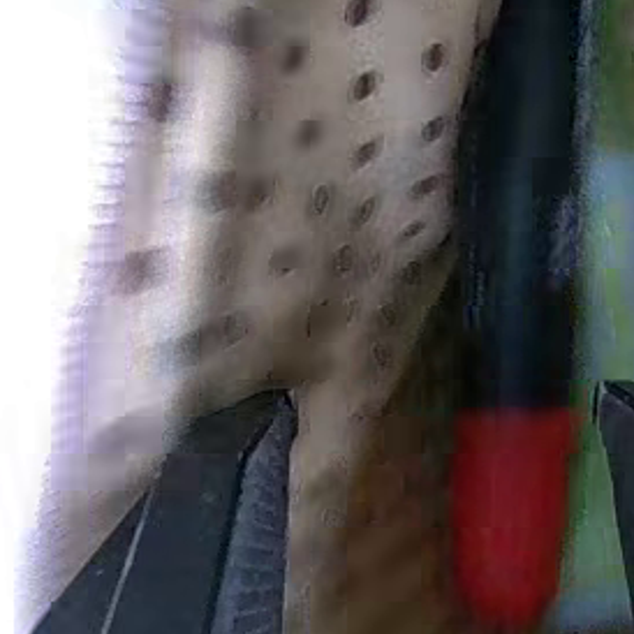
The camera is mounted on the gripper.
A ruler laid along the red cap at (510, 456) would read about 0.033 metres.
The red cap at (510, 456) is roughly 0.016 metres across.
